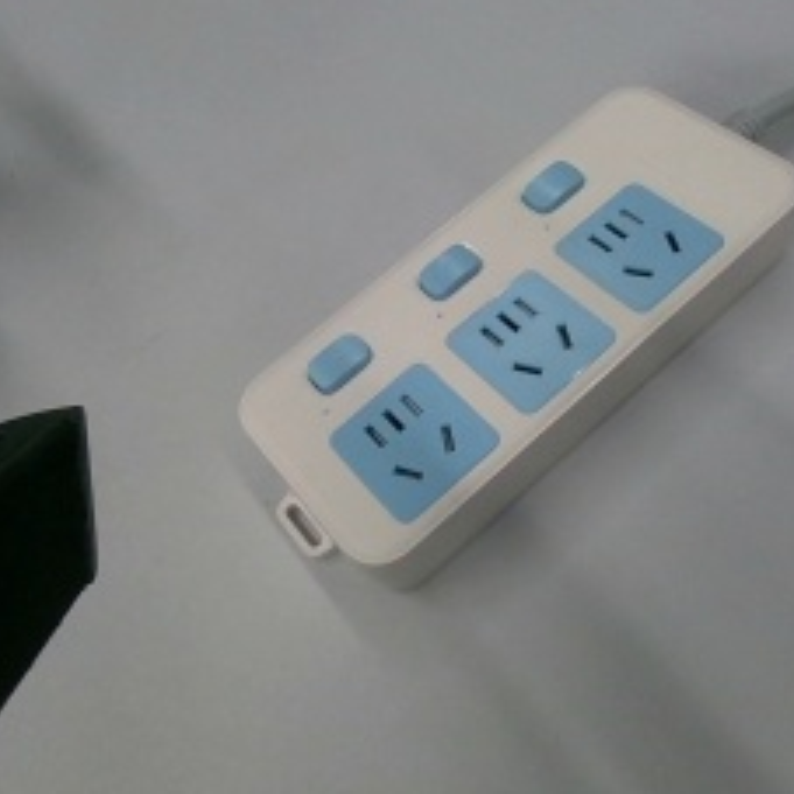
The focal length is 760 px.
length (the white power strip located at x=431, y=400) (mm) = 175
